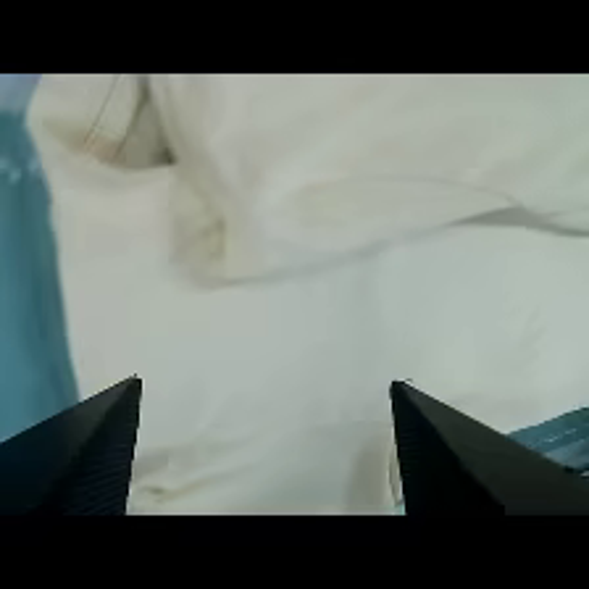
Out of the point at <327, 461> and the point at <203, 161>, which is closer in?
It's the point at <203, 161>.
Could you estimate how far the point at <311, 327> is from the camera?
Depth: 310 millimeters.
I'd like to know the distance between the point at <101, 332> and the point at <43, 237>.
Straight line: 47 millimeters.
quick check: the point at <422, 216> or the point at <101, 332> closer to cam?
The point at <101, 332> is closest.
